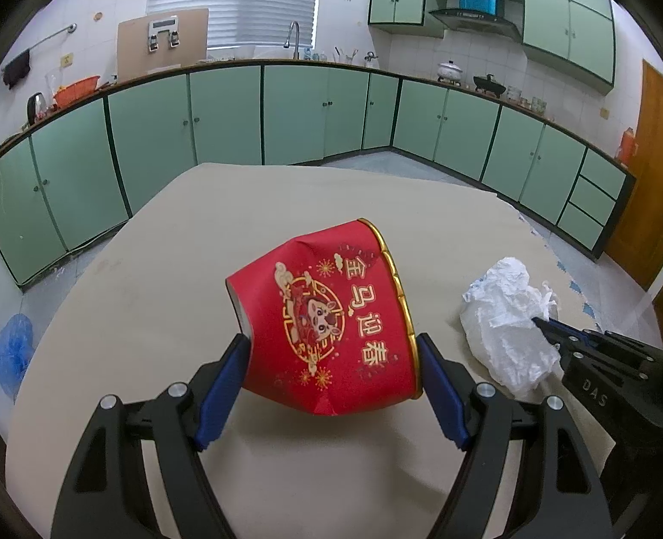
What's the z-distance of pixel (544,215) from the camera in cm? 149.1 cm
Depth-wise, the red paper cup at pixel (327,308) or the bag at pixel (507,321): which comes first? the red paper cup
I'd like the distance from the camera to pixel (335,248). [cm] 11.6 cm
